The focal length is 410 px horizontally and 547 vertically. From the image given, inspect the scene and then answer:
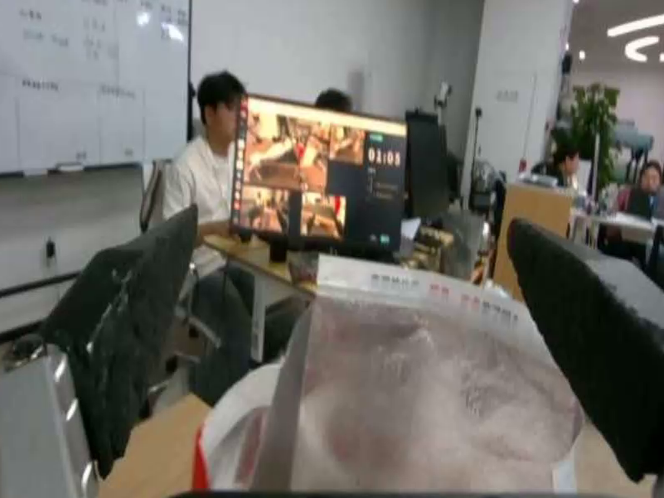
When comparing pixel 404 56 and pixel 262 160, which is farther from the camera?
pixel 404 56

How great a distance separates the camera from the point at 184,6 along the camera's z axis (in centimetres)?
274.6

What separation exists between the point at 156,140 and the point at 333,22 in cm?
233.6

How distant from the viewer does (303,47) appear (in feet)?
12.999

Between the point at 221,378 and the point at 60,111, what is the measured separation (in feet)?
4.899

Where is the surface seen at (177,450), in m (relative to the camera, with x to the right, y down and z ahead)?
(-0.265, 0.260, 0.691)

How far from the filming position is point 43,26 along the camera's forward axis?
2071mm

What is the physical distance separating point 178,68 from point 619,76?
5.617 metres

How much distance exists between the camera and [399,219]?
145.6 centimetres

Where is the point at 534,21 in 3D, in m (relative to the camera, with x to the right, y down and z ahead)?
(2.455, -2.081, 4.895)

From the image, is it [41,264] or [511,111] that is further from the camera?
[511,111]

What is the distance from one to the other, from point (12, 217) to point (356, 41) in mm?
3662

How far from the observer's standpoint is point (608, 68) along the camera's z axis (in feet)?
17.886

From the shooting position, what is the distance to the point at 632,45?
5.280 meters

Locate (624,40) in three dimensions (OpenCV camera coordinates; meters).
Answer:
(3.828, -2.054, 5.303)

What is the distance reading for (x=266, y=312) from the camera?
5.104 feet

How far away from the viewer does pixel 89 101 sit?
7.723 feet

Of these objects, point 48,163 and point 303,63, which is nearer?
point 48,163

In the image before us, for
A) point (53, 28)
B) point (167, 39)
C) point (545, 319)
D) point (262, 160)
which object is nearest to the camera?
point (545, 319)

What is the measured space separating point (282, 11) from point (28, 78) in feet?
7.125

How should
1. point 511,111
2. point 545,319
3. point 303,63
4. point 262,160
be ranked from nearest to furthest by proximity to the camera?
point 545,319
point 262,160
point 303,63
point 511,111

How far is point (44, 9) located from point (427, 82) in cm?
551.6

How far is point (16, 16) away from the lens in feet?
6.463
